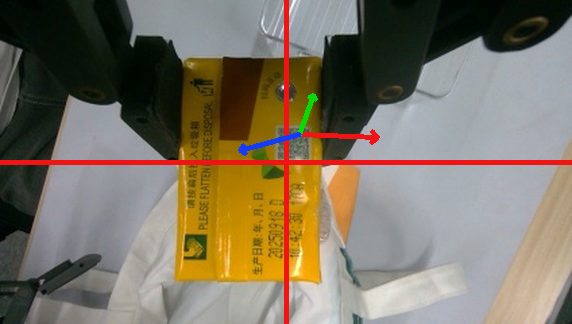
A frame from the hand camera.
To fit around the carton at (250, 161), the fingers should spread 4.2cm.
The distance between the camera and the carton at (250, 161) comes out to 8.5cm.
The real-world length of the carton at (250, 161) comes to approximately 6.5cm.
